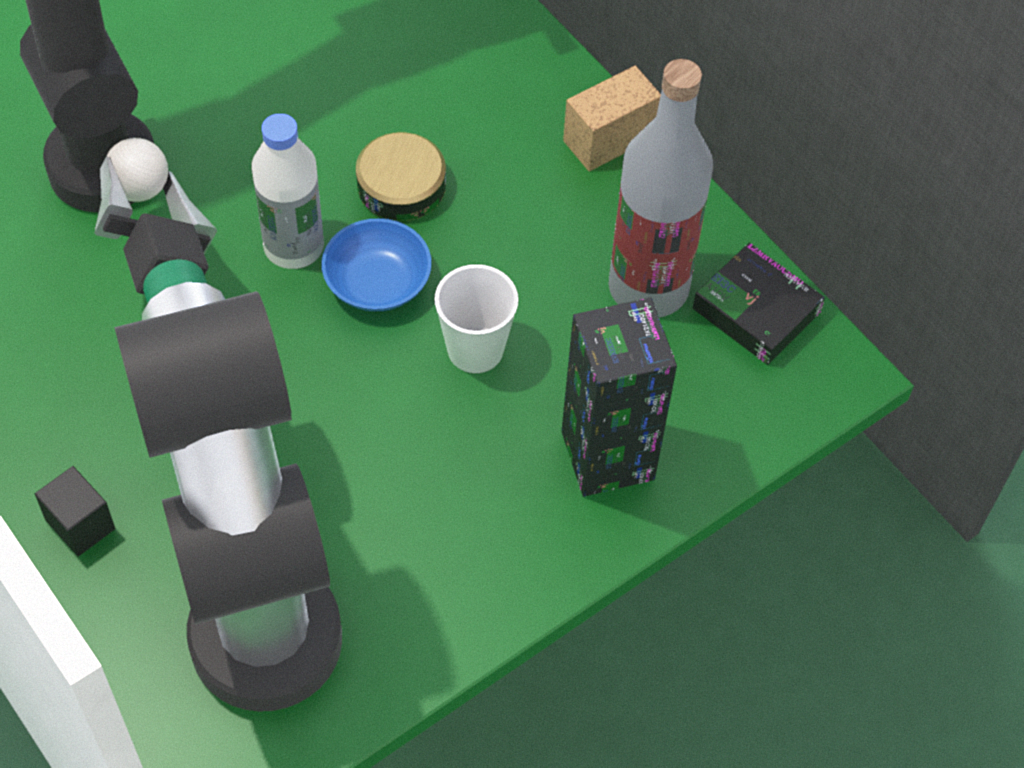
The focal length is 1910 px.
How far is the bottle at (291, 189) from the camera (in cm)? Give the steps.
Actual size ≈ 5.6 cm
Edges: (256, 194), (318, 187)
Size in the image = sqrt((318 - 256)^2 + (194 - 187)^2) = 62 px
Depth = focal length * actual size / size in the image = 1910 * 5.6 / 62 = 172.5 cm
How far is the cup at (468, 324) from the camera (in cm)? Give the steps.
Actual size ≈ 9.3 cm
Edges: (456, 365), (486, 266)
Size in the image = sqrt((486 - 456)^2 + (365 - 266)^2) = 103 px
Depth = focal length * actual size / size in the image = 1910 * 9.3 / 103 = 172.5 cm
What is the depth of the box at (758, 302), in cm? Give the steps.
Actual size ≈ 9.4 cm
Edges: (717, 272), (799, 333)
Size in the image = sqrt((799 - 717)^2 + (333 - 272)^2) = 102 px
Depth = focal length * actual size / size in the image = 1910 * 9.4 / 102 = 176.0 cm
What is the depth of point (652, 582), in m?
2.289
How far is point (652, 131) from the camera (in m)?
1.582
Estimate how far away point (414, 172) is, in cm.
179.8
